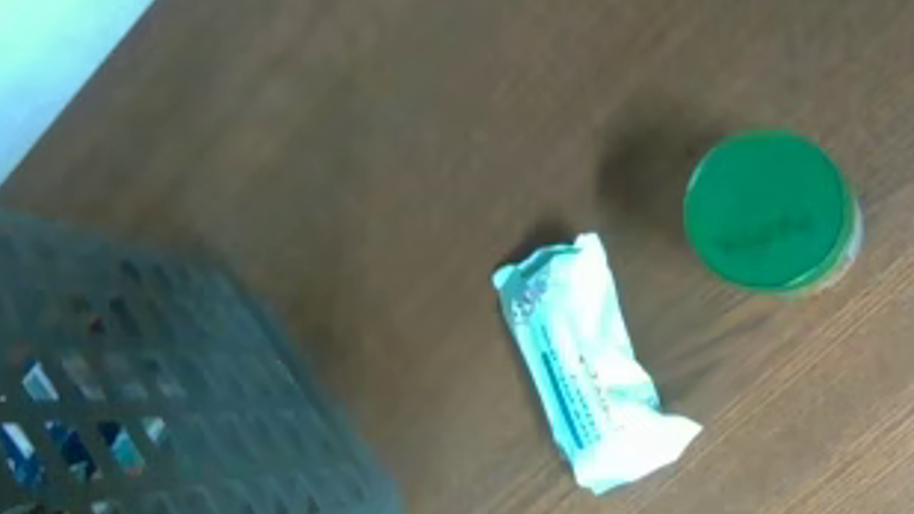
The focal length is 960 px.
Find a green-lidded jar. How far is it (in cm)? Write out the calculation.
Position in the image: (770, 211)
Edge pixels: (684, 212), (859, 212)
Span in the image = 859 − 684 = 175 px
Real span ≈ 7.0 cm
Distance = focal length × real span / span in the image = 960 × 7.0 / 175 = 38.4 cm
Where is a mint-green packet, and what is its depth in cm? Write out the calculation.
Position in the image: (619, 438)
Edge pixels: (532, 255), (647, 472)
Span in the image = √((647 − 532)² + (472 − 255)²) = 246 px
Real span ≈ 11.8 cm
Distance = focal length × real span / span in the image = 960 × 11.8 / 246 = 46.0 cm
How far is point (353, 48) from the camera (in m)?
0.57
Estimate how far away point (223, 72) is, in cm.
60.4
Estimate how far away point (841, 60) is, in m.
0.47
